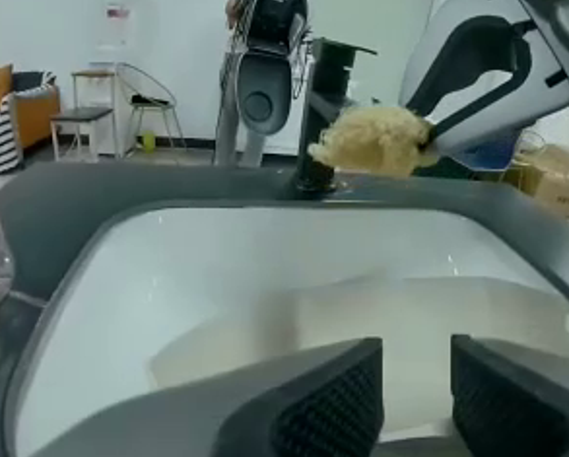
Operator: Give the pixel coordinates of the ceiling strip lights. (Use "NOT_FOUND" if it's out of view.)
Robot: NOT_FOUND
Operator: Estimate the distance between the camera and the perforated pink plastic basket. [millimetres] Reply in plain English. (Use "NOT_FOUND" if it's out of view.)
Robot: NOT_FOUND
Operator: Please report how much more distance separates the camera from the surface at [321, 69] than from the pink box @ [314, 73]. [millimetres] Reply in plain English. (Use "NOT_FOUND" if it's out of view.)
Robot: NOT_FOUND
